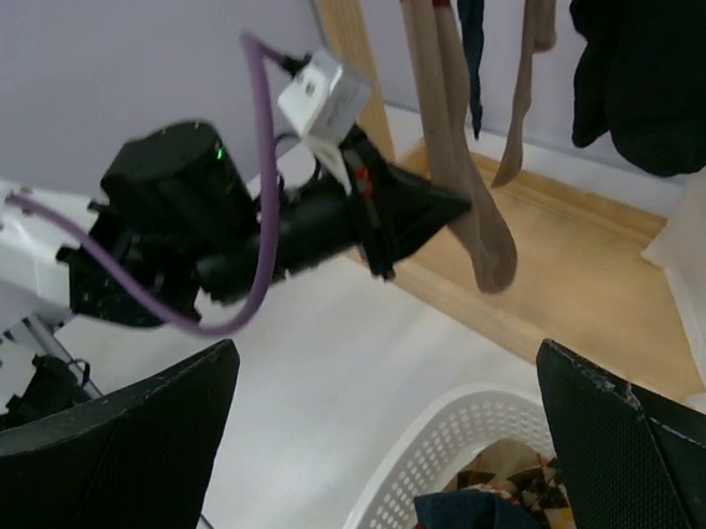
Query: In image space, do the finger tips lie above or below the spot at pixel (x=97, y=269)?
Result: Below
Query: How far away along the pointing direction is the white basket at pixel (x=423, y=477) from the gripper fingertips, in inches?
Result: 2.9 in
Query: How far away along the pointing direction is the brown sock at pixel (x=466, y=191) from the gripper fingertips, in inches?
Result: 8.7 in
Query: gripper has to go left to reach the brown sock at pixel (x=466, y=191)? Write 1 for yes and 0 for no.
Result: 0
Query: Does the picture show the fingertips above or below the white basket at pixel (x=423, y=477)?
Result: Above
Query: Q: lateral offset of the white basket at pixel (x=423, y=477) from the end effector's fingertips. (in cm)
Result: Right: 2.8 cm
